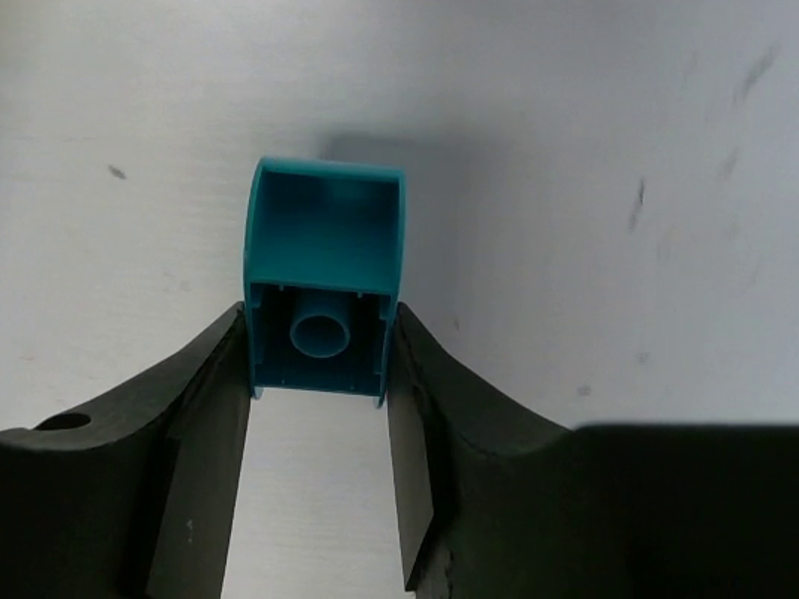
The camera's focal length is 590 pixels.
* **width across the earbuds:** Earbuds not found.
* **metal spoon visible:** No.
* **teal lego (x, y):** column 322, row 274
